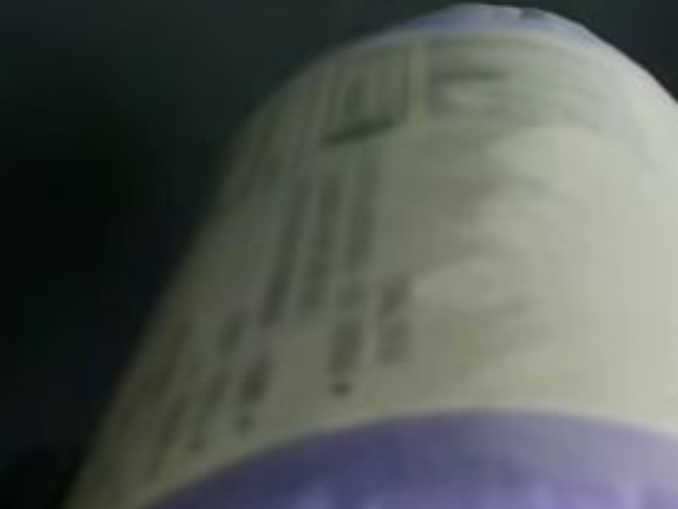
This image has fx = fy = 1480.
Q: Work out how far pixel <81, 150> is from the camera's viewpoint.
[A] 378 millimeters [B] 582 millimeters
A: A
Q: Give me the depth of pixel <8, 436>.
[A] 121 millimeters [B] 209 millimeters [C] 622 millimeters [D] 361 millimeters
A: D
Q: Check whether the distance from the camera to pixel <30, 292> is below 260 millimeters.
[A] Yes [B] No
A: B
